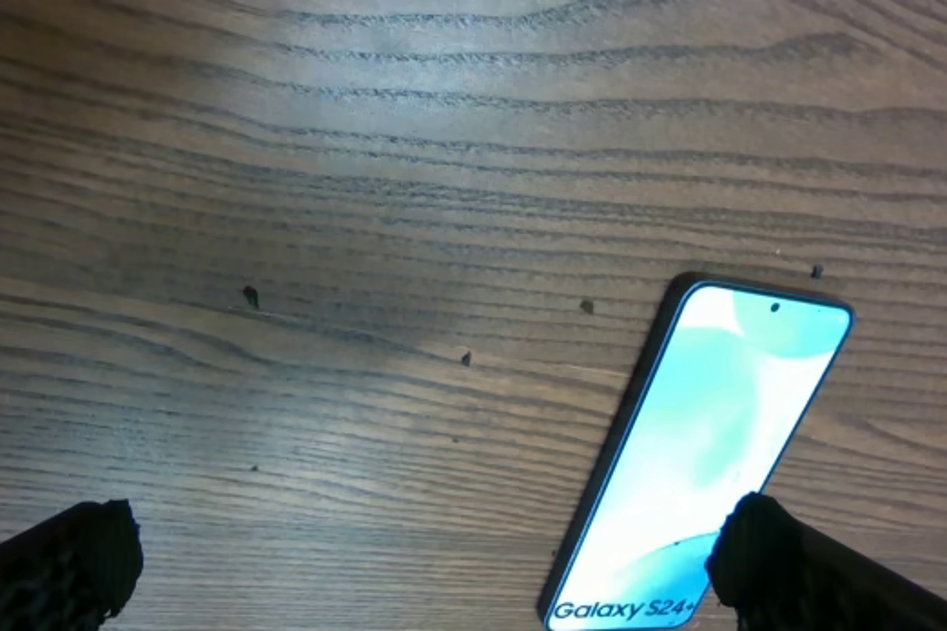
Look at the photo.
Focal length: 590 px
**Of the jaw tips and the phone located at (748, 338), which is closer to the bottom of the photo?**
the jaw tips

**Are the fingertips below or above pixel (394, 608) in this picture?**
above

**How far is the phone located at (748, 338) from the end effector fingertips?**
roughly 16.2 cm

